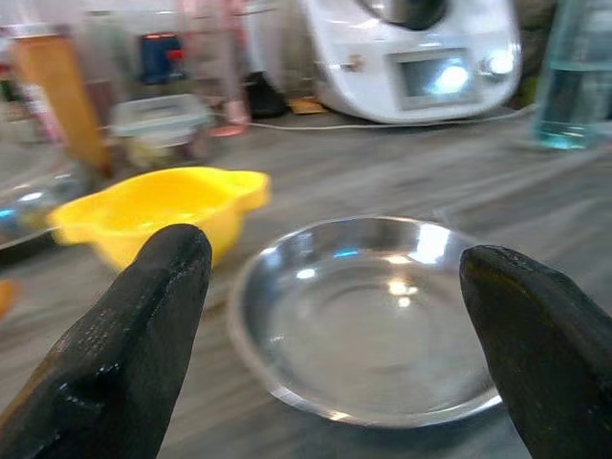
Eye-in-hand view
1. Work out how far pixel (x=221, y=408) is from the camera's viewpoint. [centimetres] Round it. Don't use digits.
Eighteen centimetres
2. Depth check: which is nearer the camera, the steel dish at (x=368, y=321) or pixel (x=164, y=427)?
Pixel (x=164, y=427)
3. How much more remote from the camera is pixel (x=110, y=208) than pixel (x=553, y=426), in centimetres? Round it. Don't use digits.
Twenty centimetres
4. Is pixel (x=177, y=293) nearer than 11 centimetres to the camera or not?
Yes
